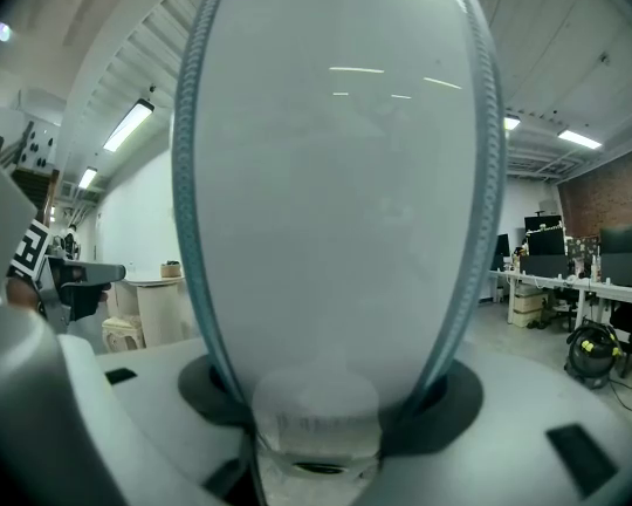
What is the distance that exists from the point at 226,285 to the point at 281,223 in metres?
0.031

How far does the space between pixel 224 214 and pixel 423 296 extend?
0.070 m

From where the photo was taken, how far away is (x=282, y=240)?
0.051 metres

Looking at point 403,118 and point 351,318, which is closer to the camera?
point 403,118

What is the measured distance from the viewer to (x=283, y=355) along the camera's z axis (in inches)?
2.64

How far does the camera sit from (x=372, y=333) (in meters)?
0.060

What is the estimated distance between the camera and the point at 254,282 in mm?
57

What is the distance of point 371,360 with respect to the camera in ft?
0.214

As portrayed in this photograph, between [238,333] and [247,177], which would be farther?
[238,333]

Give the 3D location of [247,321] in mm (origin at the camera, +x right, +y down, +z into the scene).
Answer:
(-26, 26, 63)

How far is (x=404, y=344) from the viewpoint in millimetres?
62

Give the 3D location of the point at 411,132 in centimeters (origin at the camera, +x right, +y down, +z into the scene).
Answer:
(2.5, -3.2, 3.7)

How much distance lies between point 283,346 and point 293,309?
0.019 metres

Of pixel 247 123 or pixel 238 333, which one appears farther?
pixel 238 333

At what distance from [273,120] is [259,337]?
74 millimetres

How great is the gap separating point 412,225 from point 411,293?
0.077 ft

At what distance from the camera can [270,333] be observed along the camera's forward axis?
6.3 cm

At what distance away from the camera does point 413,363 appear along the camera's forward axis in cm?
6.6

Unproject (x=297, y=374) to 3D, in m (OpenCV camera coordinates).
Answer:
(-0.009, 0.054, 0.070)

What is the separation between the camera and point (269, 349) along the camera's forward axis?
0.219ft

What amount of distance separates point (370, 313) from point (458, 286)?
34 mm
